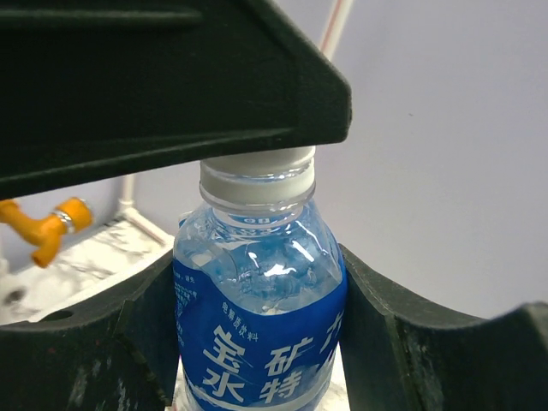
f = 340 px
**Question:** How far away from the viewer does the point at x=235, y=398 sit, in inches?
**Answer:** That's 4.0 in.

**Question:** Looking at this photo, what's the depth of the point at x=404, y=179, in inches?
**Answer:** It's 23.3 in away.

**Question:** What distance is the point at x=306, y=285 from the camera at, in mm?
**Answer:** It's roughly 94 mm from the lens.

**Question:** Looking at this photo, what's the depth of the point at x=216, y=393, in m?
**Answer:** Depth: 0.102 m.

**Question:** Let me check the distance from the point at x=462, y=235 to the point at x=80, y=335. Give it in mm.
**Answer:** About 644 mm apart.

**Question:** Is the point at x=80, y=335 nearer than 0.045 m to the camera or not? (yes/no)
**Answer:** no

